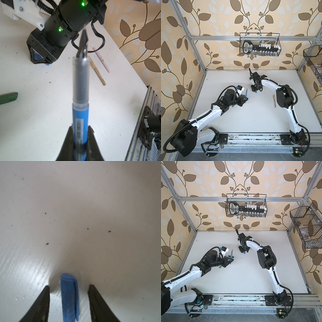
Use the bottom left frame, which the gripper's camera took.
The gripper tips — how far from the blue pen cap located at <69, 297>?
6 mm
